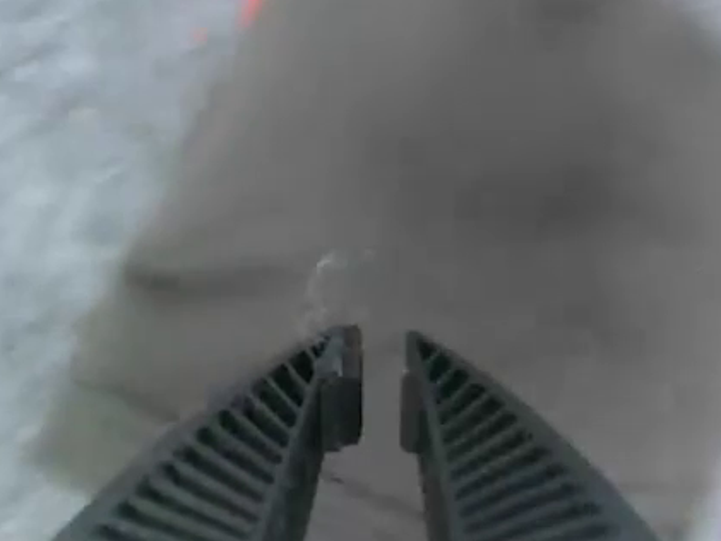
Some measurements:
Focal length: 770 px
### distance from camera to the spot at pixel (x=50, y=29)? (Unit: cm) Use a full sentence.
The estimated depth of the spot at pixel (x=50, y=29) from the camera is 21.8 centimeters.

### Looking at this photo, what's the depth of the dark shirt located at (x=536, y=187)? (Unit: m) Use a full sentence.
The range from the camera to the dark shirt located at (x=536, y=187) is 0.248 meters.

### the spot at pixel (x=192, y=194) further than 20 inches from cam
No.

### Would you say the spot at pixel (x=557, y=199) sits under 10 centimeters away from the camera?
No.

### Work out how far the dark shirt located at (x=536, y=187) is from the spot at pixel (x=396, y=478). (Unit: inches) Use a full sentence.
Measured point to point, the dark shirt located at (x=536, y=187) and the spot at pixel (x=396, y=478) are 4.0 inches apart.

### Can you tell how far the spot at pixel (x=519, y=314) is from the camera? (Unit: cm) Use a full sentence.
In camera coordinates, the spot at pixel (x=519, y=314) has a depth of 24.8 centimeters.

